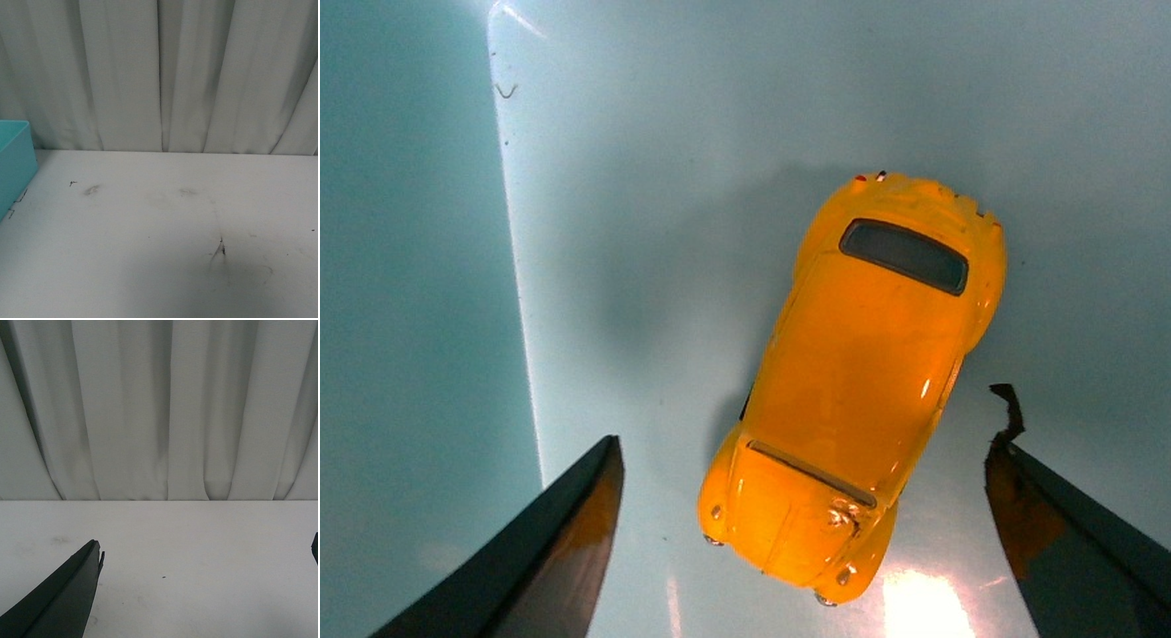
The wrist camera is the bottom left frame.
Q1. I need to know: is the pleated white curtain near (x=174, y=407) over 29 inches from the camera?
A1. no

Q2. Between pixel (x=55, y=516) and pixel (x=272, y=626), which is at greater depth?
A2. pixel (x=55, y=516)

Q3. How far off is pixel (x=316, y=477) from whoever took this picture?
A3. approximately 20.4 inches

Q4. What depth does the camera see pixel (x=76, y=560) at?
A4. approximately 3.5 inches

